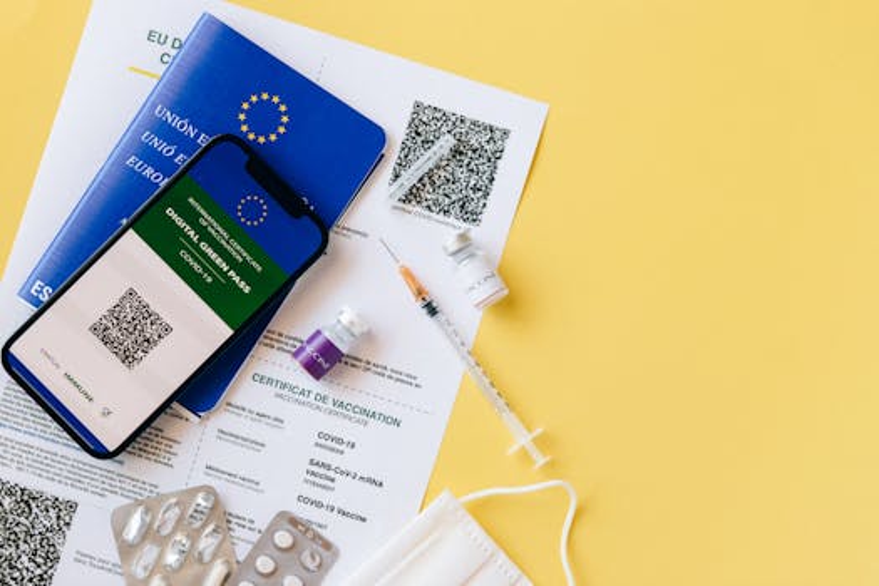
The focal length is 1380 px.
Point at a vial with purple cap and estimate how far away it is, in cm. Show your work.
Location: (330, 344)
Edges: (303, 369), (359, 315)
Span in the image = sqrt((359 - 303)^2 + (369 - 315)^2) = 78 px
Physical span ≈ 3.3 cm
Distance = focal length * physical span / span in the image = 1380 * 3.3 / 78 = 58.4 cm
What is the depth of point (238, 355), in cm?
60.4
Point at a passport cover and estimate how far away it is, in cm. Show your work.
Location: (186, 124)
Edges: (32, 305), (310, 81)
Span in the image = sqrt((310 - 32)^2 + (305 - 81)^2) = 357 px
Physical span ≈ 15.7 cm
Distance = focal length * physical span / span in the image = 1380 * 15.7 / 357 = 60.7 cm
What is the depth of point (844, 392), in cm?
61.5
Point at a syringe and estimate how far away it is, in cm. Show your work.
Location: (472, 365)
Edges: (380, 238), (543, 464)
Span in the image = sqrt((543 - 380)^2 + (464 - 238)^2) = 279 px
Physical span ≈ 12.2 cm
Distance = focal length * physical span / span in the image = 1380 * 12.2 / 279 = 60.3 cm
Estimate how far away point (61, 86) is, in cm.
61.3
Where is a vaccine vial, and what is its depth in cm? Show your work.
Location: (474, 272)
Edges: (454, 235), (494, 302)
Span in the image = sqrt((494 - 454)^2 + (302 - 235)^2) = 78 px
Physical span ≈ 3.4 cm
Distance = focal length * physical span / span in the image = 1380 * 3.4 / 78 = 60.2 cm
